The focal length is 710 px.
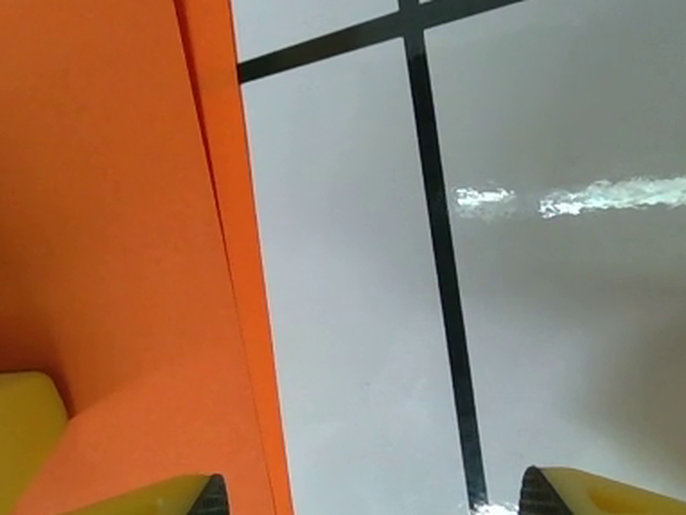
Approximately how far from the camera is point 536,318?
10.6cm

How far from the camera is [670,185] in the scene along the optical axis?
0.089m

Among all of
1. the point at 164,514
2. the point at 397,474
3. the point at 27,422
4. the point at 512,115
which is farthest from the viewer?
the point at 27,422

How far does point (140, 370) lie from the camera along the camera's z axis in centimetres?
16.2

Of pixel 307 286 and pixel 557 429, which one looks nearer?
pixel 557 429

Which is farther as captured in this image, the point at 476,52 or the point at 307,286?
the point at 307,286

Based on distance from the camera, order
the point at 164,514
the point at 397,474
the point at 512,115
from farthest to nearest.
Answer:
the point at 397,474 → the point at 512,115 → the point at 164,514

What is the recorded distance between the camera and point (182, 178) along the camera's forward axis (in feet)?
0.489

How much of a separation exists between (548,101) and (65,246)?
114 mm

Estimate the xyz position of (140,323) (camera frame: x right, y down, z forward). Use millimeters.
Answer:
(-45, 15, 159)

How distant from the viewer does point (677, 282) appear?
0.091 m

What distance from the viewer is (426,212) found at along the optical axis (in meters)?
0.115

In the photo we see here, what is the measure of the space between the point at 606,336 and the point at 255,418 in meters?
0.082

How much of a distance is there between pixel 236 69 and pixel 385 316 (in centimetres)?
5.6

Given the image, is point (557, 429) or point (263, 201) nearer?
point (557, 429)

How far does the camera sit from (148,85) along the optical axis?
0.488 ft

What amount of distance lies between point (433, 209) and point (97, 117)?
0.268 ft

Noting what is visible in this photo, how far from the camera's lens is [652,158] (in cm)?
9.0

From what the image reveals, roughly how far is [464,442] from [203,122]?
81mm

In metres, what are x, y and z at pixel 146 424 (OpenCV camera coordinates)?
(-0.045, 0.038, 0.164)

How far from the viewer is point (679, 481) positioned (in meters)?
0.096

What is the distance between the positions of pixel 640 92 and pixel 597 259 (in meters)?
0.023

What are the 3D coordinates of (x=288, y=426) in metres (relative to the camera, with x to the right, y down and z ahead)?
(-0.011, 0.035, 0.148)
